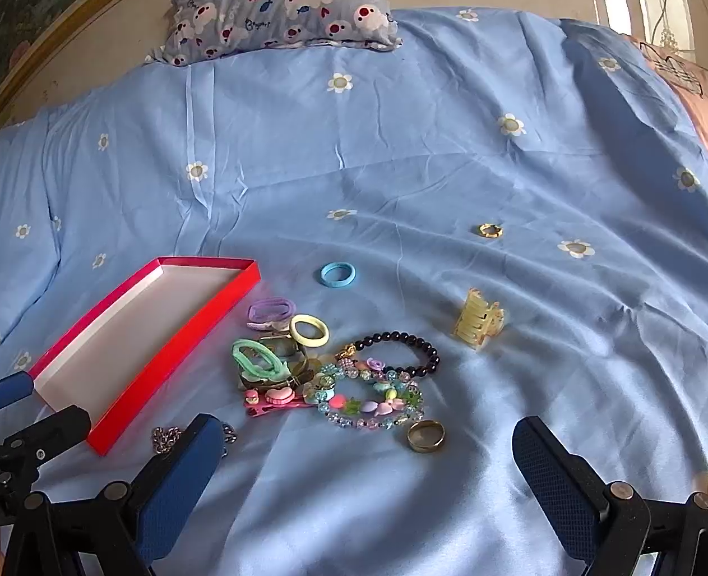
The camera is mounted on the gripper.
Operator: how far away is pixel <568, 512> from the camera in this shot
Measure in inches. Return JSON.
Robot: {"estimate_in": 2.3}
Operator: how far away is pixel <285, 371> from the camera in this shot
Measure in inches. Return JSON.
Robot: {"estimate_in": 10.1}
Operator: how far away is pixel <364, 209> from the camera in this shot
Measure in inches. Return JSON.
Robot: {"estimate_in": 20.6}
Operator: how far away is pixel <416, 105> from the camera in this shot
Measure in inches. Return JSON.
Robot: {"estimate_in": 21.8}
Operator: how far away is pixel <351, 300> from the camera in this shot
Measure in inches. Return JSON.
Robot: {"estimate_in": 13.0}
